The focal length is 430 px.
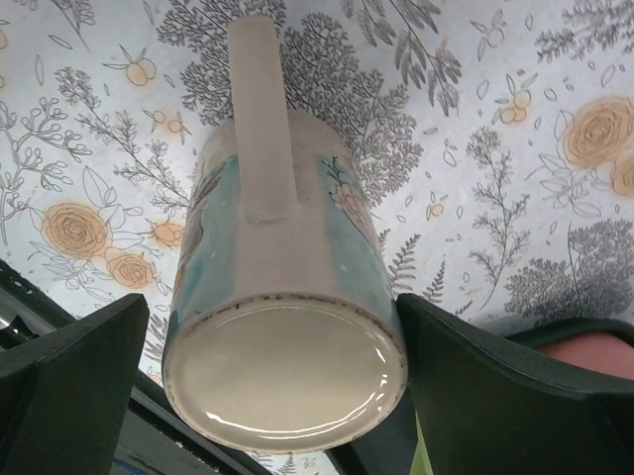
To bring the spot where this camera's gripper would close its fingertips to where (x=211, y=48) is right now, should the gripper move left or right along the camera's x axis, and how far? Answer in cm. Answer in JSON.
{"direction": "left", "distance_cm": 3.5}

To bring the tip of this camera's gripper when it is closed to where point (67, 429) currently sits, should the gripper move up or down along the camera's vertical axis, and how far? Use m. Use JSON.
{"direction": "down", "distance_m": 0.021}

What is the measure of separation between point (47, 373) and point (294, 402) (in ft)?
0.236

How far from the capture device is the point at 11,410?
0.220ft

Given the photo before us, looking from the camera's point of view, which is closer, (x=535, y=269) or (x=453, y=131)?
(x=453, y=131)

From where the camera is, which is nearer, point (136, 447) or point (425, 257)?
point (425, 257)

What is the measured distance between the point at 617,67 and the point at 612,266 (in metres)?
0.134

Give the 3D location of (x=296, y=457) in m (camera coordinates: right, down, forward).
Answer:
(-0.019, 0.201, 0.385)

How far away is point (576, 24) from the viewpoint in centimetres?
21.5

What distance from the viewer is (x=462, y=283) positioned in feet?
0.963

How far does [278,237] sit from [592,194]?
0.740 ft

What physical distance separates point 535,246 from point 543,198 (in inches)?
1.38

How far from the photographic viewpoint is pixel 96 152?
222 mm

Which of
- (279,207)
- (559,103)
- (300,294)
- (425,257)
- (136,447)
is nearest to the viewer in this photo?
(300,294)

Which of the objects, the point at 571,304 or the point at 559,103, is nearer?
the point at 559,103

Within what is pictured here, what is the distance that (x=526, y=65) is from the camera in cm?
22.2

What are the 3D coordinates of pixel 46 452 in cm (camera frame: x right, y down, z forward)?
(-5.3, 4.2, 7.8)

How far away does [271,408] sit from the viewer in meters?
0.129

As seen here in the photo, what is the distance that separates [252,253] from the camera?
12.1 centimetres

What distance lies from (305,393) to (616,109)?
22.8cm

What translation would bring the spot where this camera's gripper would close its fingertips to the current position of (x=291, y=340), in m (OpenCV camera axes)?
(0.009, 0.008, -0.033)

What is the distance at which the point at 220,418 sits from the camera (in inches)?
5.07

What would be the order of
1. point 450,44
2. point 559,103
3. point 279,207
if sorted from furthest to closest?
point 559,103 > point 450,44 > point 279,207

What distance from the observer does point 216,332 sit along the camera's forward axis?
11.1cm

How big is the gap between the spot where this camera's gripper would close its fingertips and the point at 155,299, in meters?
0.160

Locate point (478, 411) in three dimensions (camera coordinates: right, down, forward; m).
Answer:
(0.034, 0.037, 0.092)

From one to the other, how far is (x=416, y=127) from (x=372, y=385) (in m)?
0.152
